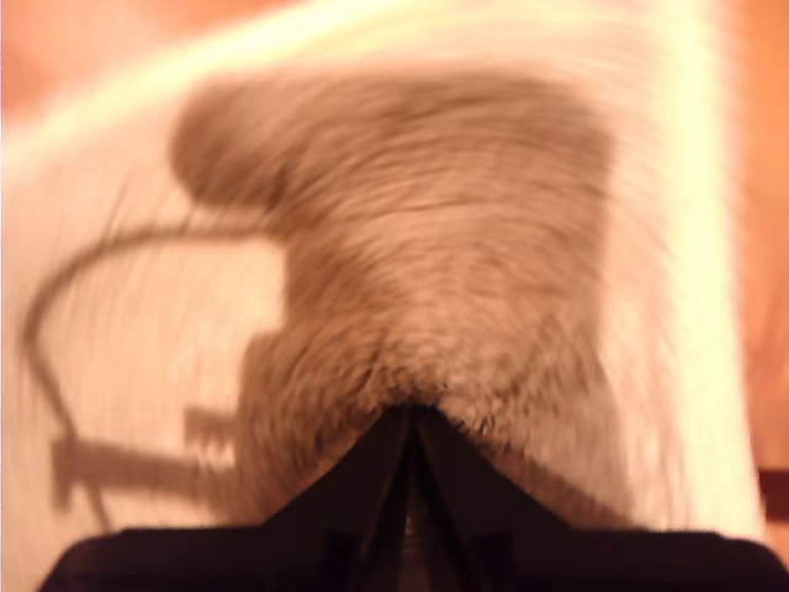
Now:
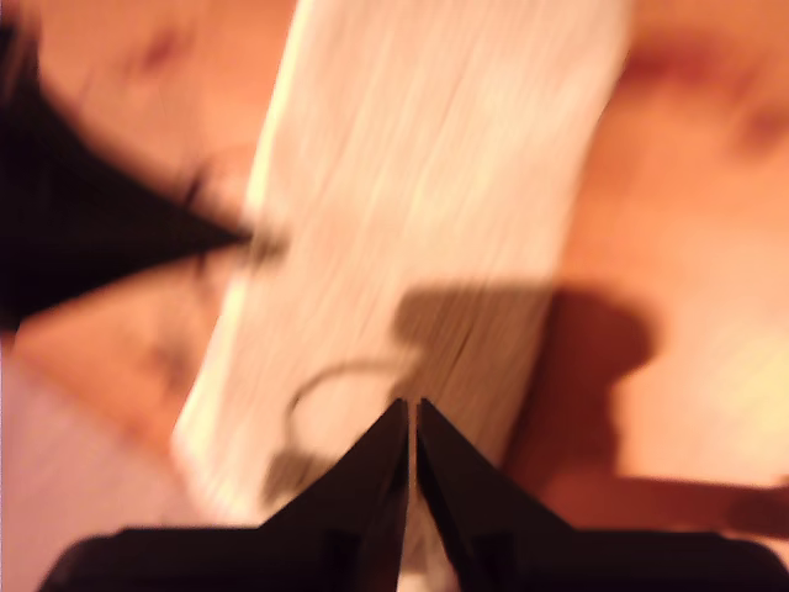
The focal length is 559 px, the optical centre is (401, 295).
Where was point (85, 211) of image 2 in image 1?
out of view
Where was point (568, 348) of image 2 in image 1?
out of view
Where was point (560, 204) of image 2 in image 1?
hidden
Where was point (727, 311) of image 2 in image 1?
out of view
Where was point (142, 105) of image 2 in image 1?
out of view
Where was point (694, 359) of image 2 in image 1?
out of view
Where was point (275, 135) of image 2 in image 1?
out of view
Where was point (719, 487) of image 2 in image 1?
out of view
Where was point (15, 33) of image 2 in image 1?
out of view
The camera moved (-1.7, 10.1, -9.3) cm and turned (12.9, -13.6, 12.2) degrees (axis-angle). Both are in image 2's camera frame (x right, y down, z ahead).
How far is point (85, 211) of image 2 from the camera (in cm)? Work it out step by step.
In image 1: out of view, so can't triangulate
Depth by eye ≈ 17.5 cm
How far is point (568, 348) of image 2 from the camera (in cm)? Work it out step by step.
In image 1: out of view, so can't triangulate
Depth by eye ≈ 20.3 cm
